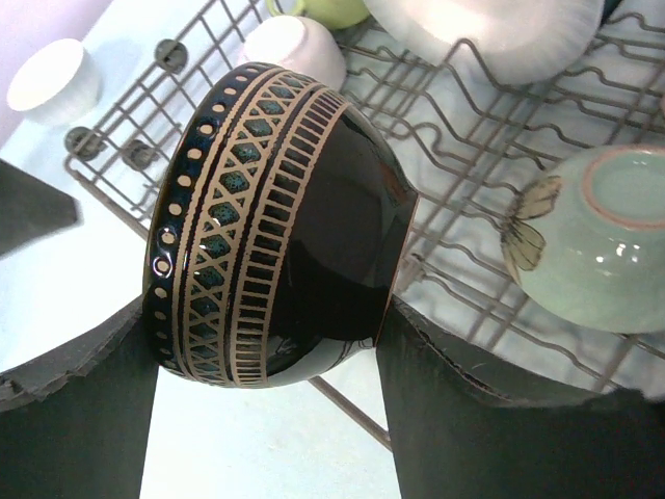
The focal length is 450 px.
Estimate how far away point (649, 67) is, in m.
0.32
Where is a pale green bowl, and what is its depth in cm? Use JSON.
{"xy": [605, 228], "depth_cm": 22.9}
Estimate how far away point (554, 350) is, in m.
0.27
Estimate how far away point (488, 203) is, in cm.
32.7
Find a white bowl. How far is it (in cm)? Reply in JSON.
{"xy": [54, 88], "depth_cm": 55.9}
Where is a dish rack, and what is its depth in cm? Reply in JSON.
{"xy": [476, 132], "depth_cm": 35.6}
